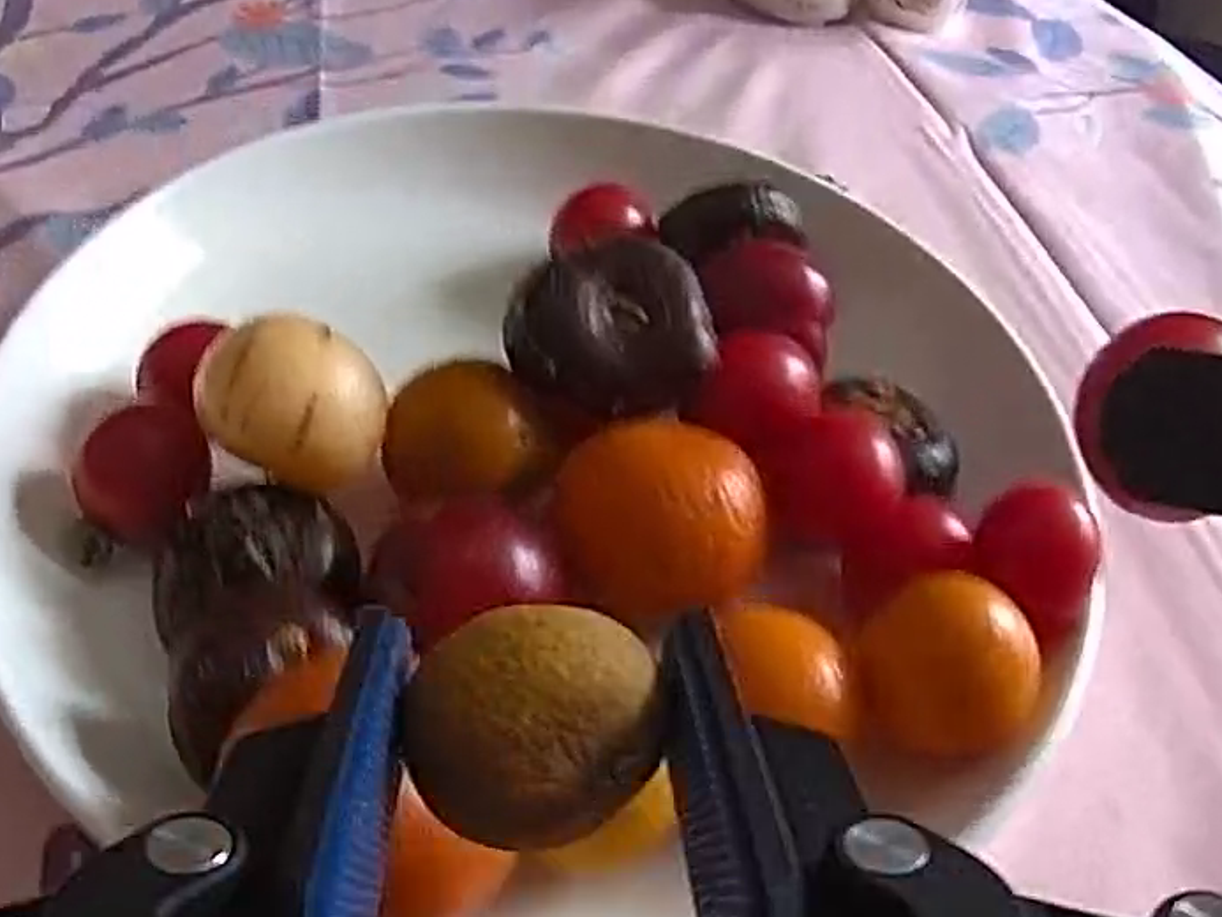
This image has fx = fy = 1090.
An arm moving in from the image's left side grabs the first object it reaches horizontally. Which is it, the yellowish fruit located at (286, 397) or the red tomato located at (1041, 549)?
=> the yellowish fruit
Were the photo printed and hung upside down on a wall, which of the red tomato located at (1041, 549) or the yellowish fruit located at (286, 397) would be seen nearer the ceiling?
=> the red tomato
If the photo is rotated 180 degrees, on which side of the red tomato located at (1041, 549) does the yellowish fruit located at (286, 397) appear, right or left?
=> right
